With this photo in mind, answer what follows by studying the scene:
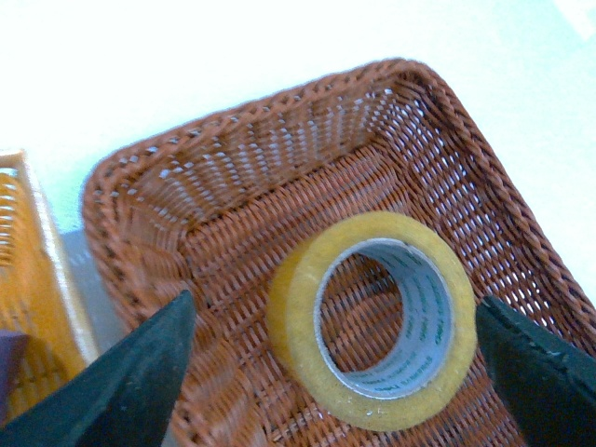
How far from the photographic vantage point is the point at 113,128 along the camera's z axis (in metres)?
0.260

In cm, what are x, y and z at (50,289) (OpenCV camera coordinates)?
(-11.8, 2.9, 17.6)

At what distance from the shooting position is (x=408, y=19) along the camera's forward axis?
372 millimetres

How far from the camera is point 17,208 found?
182 mm

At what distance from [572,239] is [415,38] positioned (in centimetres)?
23.7

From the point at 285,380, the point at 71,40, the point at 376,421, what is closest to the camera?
the point at 376,421

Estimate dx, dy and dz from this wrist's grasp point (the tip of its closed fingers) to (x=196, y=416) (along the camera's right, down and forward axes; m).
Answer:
(-0.053, 0.061, 0.061)

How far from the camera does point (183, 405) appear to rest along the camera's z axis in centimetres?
16.1

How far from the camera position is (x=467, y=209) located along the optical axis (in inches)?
10.37

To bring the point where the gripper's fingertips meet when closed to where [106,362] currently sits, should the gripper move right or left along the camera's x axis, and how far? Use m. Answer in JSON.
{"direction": "left", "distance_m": 0.046}

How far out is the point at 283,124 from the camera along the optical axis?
0.225 metres

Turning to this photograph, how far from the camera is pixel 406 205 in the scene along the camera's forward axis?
0.937ft

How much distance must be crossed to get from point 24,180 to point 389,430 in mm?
214

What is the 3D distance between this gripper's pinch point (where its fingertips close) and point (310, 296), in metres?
0.082

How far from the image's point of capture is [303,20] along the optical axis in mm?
338

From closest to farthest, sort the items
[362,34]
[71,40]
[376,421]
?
[376,421] → [71,40] → [362,34]

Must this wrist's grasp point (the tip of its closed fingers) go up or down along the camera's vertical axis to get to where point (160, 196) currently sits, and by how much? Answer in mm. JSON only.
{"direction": "up", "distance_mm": 39}

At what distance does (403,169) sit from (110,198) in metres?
0.206

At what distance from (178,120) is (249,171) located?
0.081m

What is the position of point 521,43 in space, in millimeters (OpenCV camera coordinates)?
(245, -203, 403)

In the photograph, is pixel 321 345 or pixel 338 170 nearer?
pixel 321 345

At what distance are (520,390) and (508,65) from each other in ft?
1.326

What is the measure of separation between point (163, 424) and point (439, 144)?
0.804 feet

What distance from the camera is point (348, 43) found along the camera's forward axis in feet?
1.119

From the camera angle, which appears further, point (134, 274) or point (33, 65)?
point (33, 65)

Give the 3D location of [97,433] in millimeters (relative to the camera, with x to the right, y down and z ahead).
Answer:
(-33, 34, 61)

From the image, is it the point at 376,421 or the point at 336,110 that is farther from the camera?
the point at 336,110
